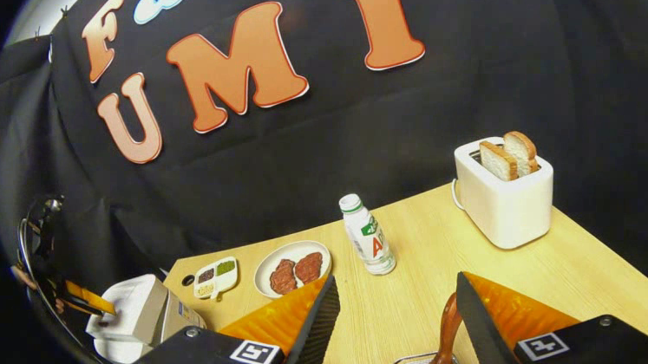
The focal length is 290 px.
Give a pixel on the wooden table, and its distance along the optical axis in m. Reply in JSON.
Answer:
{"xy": [596, 280], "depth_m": 0.251}

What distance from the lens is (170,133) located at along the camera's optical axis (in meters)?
0.797

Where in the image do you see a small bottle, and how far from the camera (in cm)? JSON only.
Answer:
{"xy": [368, 245], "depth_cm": 49.7}

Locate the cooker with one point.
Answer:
(137, 310)

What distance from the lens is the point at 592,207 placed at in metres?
0.576

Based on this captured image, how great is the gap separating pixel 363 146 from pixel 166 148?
2.153 feet

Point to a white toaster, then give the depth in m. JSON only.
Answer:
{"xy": [505, 198], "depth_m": 0.360}

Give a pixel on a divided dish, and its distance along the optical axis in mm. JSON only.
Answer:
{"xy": [217, 277], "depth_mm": 729}

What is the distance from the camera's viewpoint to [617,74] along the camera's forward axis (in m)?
0.342

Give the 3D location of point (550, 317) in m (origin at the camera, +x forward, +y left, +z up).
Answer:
(0.071, -0.083, -0.067)

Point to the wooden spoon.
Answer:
[446,336]

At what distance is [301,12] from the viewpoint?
592 millimetres

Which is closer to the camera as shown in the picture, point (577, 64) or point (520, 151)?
point (520, 151)

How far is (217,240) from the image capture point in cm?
100.7

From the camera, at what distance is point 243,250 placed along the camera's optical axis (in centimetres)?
85.1

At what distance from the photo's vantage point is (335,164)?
79.6 centimetres

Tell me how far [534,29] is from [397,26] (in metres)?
0.411

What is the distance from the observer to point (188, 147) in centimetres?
81.2

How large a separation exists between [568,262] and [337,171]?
64.1 centimetres

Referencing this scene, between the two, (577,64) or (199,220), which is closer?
(577,64)

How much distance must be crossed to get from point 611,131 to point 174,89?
1264mm

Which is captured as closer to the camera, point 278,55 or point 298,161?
point 278,55

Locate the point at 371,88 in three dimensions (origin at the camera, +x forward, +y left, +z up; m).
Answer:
(0.680, -0.117, 0.275)
